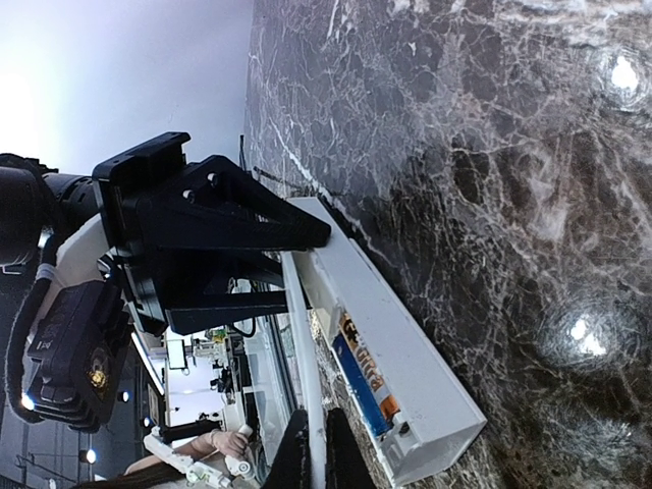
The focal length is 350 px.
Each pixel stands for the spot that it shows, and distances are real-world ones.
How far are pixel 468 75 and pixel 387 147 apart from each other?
4.9cm

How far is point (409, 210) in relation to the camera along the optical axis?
114 millimetres

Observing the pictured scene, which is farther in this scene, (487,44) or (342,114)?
(342,114)

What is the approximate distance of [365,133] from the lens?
140mm

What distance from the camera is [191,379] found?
3.42 m

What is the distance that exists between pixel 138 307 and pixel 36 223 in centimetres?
7.6

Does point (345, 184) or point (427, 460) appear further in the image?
point (345, 184)

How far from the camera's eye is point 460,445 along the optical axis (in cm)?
8.1

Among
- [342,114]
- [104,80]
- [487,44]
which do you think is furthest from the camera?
[104,80]

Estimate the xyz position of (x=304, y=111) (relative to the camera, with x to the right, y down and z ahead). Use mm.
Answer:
(-8, -91, 226)

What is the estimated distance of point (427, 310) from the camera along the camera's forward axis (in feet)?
0.35

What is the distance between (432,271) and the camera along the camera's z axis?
10.3 centimetres

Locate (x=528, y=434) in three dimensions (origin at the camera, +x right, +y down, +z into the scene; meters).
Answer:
(0.050, 0.045, 0.064)

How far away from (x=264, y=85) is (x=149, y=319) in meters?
0.32

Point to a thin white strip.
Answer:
(303, 356)

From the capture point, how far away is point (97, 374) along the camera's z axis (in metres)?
0.10

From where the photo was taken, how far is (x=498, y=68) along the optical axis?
0.221ft
